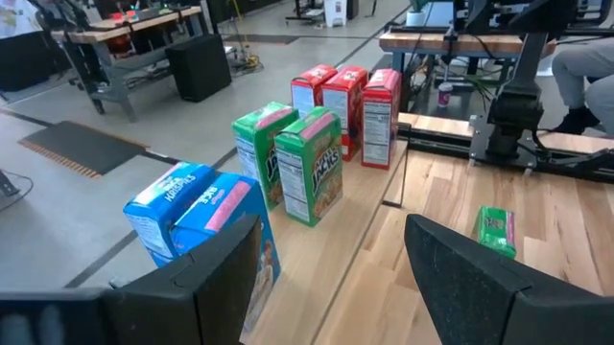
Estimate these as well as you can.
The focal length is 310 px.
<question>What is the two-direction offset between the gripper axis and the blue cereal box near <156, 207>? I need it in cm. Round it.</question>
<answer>left by 13 centimetres, down by 5 centimetres</answer>
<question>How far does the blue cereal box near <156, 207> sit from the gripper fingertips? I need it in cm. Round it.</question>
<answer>19 centimetres</answer>
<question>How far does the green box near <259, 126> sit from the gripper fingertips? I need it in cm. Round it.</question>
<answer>26 centimetres</answer>
